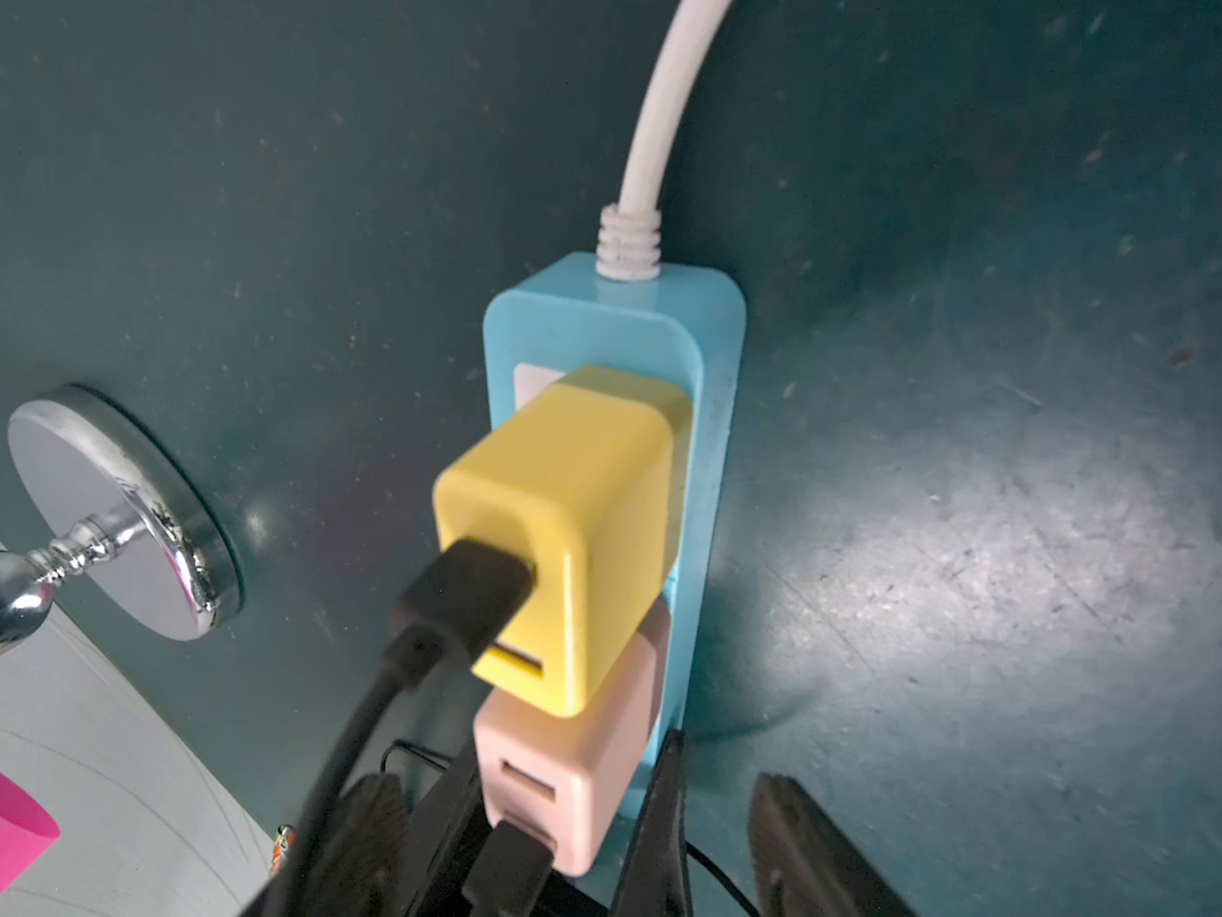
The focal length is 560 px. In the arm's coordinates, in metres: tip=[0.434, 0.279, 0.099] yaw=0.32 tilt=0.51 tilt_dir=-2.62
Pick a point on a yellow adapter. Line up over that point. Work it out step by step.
Yellow adapter: pixel (565, 490)
Spot straight below the gripper: (676, 586)
Offset right in the picture ≈ -0.009 m
Offset up in the picture ≈ 0.047 m
Picture right, in the arm's axes = (cos(yaw), sin(yaw)) = (cos(0.32), sin(0.32)) = (0.949, 0.315)
Picture up, in the arm's axes = (-sin(yaw), cos(yaw)) = (-0.315, 0.949)
Move = offset right × picture right + offset up × picture up = -0.009 × (0.949, 0.315) + 0.047 × (-0.315, 0.949) = (-0.023, 0.042) m
New position = tip + move = (0.434, 0.279) + (-0.023, 0.042) = (0.411, 0.321) m
Distance to move = √((-0.023)² + 0.042²) = 0.048 m
Already lined up (within 0.02 m)? 0.048 ≥ 0.02, so no
